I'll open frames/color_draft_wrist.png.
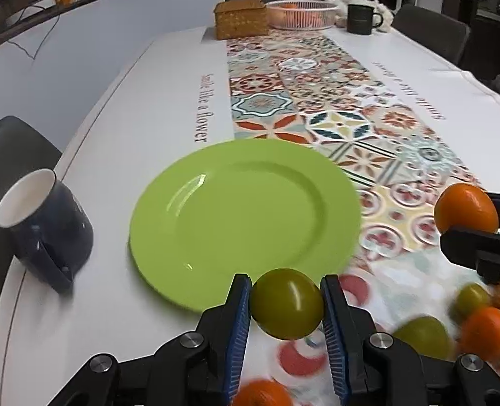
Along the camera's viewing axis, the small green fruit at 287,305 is 101mm out.
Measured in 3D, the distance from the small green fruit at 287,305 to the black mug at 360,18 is 962mm.
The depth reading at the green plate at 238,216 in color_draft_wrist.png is 296mm.
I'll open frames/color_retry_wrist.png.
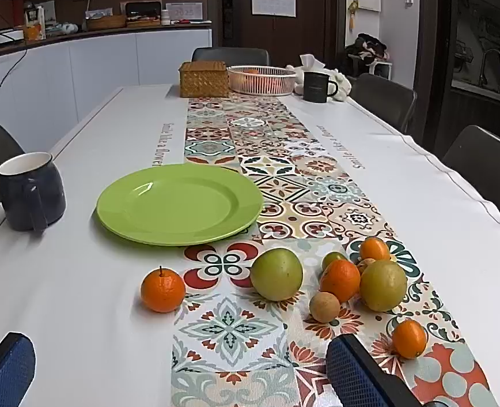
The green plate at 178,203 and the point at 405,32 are 2220mm apart.
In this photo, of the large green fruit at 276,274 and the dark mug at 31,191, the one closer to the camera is the large green fruit.
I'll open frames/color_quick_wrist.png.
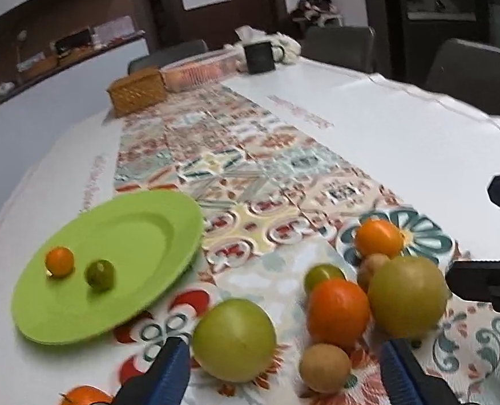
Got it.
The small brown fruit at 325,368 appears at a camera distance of 166mm.
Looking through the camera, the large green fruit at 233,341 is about 174mm away.
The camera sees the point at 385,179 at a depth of 354mm.
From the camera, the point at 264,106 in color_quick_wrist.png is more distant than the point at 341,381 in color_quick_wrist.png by 510mm.
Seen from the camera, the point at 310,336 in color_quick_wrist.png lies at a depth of 193mm.
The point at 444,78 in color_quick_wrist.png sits 563mm from the camera.
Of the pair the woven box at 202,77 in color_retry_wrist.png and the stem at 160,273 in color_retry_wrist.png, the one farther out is the woven box.
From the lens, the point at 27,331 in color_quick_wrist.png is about 247mm away.
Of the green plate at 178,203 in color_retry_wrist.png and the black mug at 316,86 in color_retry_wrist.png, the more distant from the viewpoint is the black mug.
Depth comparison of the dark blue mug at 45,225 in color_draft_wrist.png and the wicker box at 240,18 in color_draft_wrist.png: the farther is the wicker box.
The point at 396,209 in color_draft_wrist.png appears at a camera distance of 287mm.
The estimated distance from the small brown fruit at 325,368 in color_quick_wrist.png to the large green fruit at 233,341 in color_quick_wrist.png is 51mm.
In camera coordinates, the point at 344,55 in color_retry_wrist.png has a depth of 2403mm.
